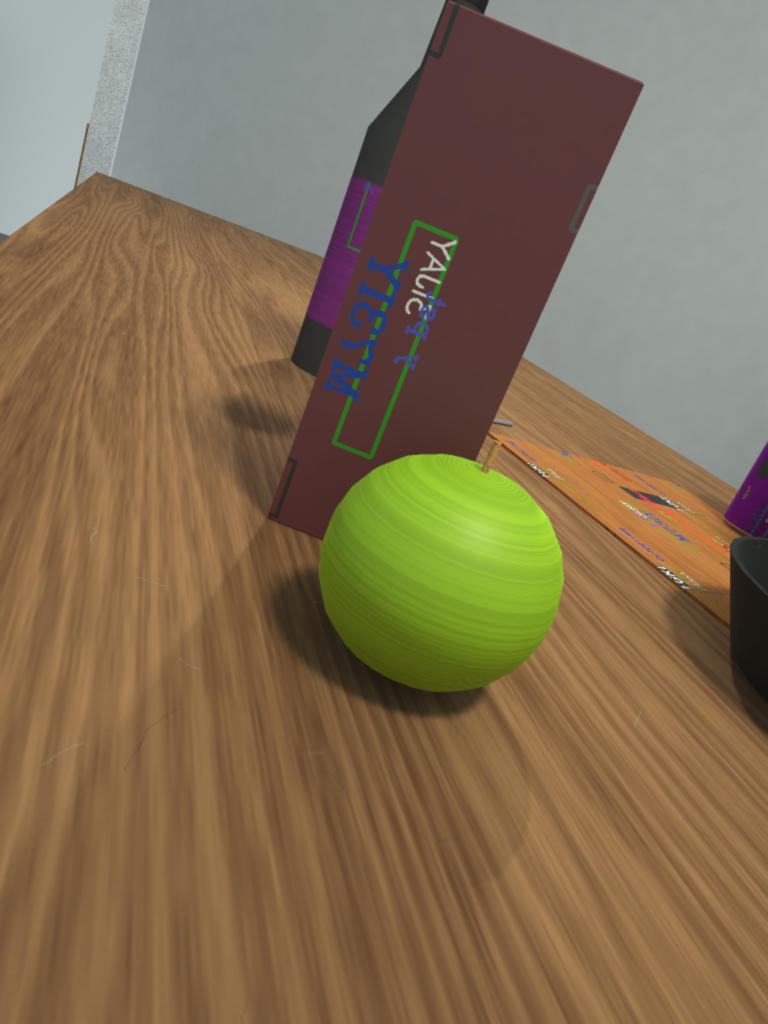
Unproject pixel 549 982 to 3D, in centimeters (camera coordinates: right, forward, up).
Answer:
(3.5, 15.4, -10.0)

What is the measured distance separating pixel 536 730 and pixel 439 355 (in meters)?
0.141

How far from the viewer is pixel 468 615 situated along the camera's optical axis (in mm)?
199

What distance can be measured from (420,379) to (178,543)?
111mm

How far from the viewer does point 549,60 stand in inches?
9.63

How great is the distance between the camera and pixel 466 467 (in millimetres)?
221

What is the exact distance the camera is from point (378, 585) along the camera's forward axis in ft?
0.665

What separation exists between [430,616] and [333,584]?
0.108ft

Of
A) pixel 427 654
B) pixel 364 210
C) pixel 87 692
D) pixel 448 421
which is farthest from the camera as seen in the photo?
pixel 364 210

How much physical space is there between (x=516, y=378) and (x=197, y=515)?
0.841 m

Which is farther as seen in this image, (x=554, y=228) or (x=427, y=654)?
(x=554, y=228)

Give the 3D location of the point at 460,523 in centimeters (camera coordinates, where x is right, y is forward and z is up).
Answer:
(2.1, 20.1, -0.3)

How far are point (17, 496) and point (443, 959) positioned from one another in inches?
7.78

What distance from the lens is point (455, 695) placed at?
241mm

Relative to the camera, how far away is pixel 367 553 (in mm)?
206

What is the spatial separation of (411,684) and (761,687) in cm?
19.7

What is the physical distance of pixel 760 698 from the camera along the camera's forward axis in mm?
333

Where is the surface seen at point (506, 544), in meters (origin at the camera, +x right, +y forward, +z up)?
(0.034, 0.203, -0.009)

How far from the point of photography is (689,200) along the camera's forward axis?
2770 millimetres

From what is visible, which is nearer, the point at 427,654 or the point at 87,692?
the point at 87,692

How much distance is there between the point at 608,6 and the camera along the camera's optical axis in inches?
113.10

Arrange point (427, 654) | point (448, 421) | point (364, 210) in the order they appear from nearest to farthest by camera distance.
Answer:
point (427, 654)
point (448, 421)
point (364, 210)

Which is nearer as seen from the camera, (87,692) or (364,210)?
(87,692)
